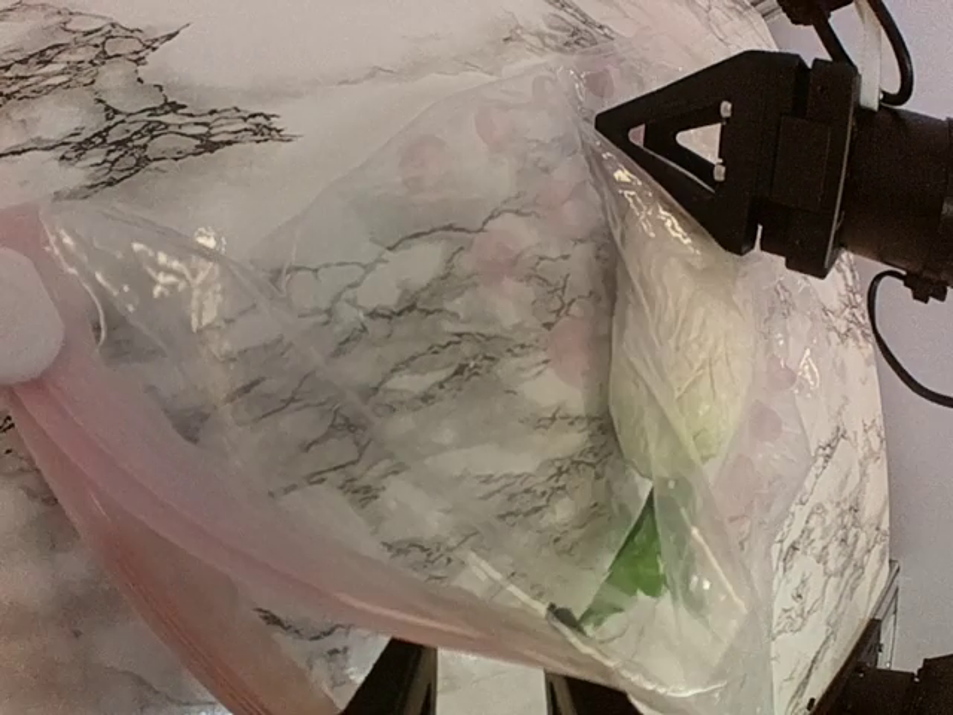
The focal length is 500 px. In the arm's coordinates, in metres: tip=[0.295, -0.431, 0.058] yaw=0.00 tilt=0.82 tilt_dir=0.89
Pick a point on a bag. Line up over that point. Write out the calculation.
Bag: at (484, 413)
Going straight down, the gripper lands at: (399, 584)
Gap right in the picture ≈ 0.030 m
Gap up in the picture ≈ 0.050 m
Picture right, in the arm's axes = (cos(yaw), sin(yaw)) = (cos(0.00), sin(0.00)) = (1.000, 0.000)
Picture up, in the arm's axes = (-sin(yaw), cos(yaw)) = (0.000, 1.000)
Move = gap right × picture right + gap up × picture up = 0.030 × (1.000, 0.000) + 0.050 × (0.000, 1.000) = (0.030, 0.050) m
Target = tip + move = (0.295, -0.431) + (0.030, 0.050) = (0.325, -0.381) m
Distance to move = √(0.030² + 0.050²) = 0.058 m
Lined up before the move (within 0.02 m)? 0.058 ≥ 0.02, so no
